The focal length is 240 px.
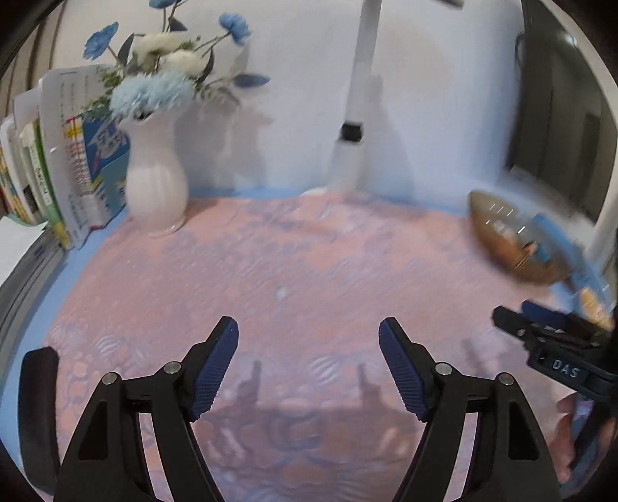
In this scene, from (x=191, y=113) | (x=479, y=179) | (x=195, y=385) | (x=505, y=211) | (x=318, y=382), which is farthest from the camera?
(x=479, y=179)

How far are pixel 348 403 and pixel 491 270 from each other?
318 millimetres

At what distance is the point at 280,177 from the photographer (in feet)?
1.442

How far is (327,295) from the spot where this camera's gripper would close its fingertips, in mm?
112

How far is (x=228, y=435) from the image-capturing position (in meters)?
0.125

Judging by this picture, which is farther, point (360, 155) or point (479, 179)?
point (479, 179)

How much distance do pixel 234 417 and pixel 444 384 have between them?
143mm

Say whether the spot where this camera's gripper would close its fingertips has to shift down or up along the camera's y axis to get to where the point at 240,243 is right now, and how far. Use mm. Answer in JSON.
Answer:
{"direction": "up", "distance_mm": 52}

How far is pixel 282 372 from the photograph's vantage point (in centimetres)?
17.2

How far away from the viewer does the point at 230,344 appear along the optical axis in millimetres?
102

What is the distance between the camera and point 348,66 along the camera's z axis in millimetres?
306

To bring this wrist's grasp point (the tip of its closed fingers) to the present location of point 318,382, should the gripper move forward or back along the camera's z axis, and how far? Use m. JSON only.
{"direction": "forward", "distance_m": 0.036}

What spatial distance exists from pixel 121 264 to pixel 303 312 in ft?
0.765

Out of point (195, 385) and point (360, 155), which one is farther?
point (360, 155)

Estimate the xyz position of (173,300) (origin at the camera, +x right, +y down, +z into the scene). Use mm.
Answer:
(-131, 43, 207)

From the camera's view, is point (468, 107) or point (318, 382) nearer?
point (318, 382)

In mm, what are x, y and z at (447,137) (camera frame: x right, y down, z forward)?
(299, -254, 389)

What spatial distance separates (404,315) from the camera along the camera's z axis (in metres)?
0.226

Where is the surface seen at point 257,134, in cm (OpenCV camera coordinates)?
(-8.6, -22.1, 38.1)

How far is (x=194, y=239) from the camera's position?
281 millimetres

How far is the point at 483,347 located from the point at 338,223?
246 millimetres

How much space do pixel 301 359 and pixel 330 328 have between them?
1.67 inches

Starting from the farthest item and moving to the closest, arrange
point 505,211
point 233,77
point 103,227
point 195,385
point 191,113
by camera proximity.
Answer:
point 505,211, point 191,113, point 103,227, point 233,77, point 195,385

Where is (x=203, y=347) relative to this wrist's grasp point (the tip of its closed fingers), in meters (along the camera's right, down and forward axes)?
(-0.041, 0.002, -0.045)

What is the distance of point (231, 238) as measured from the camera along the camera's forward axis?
0.293 meters

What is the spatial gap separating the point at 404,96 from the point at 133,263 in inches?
20.18

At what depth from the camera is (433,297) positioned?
249 mm
